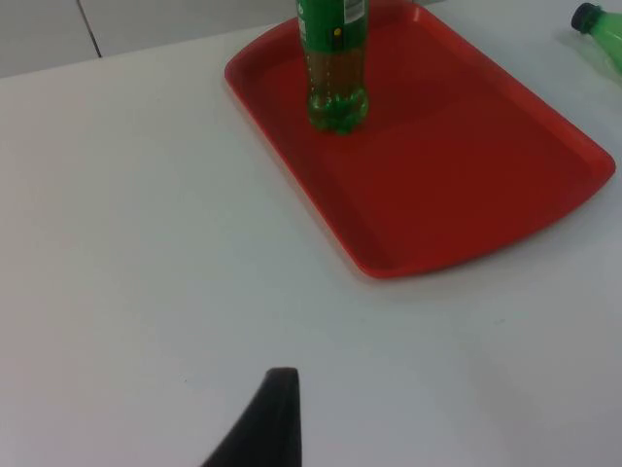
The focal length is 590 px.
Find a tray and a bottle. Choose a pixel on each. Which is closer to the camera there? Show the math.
Tray: at (461, 164), depth: about 55.5 cm
Bottle: at (333, 24), depth: about 49.2 cm
Comparison: 49.2 < 55.5
Closer: bottle
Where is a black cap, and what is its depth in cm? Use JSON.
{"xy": [586, 15], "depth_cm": 63.4}
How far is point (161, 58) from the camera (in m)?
0.696
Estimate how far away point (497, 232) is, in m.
0.500
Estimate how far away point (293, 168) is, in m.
0.548
